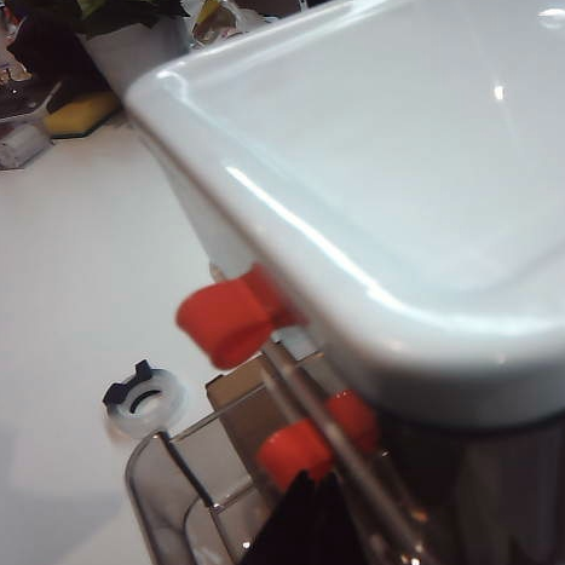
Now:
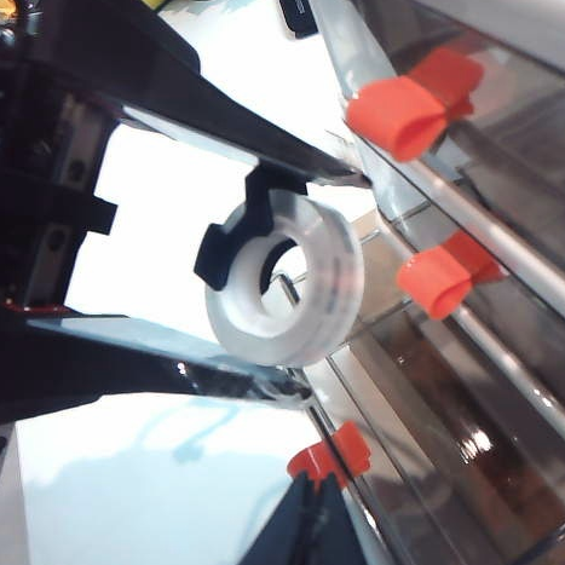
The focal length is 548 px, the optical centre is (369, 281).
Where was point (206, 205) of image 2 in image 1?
[124, 324]
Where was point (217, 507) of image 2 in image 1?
out of view
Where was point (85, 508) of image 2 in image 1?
out of view
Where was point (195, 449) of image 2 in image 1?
out of view
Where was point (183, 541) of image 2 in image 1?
out of view
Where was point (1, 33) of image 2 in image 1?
out of view
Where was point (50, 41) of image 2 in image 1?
out of view
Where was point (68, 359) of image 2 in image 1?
out of view
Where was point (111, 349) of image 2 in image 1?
out of view
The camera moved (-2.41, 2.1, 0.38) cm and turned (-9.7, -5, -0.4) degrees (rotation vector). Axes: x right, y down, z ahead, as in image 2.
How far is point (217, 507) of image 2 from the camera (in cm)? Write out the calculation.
Same point in image 1: out of view, so can't triangulate
Estimated depth ≈ 29.5 cm
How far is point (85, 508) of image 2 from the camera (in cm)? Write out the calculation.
Same point in image 1: out of view, so can't triangulate
Estimated depth ≈ 31.5 cm
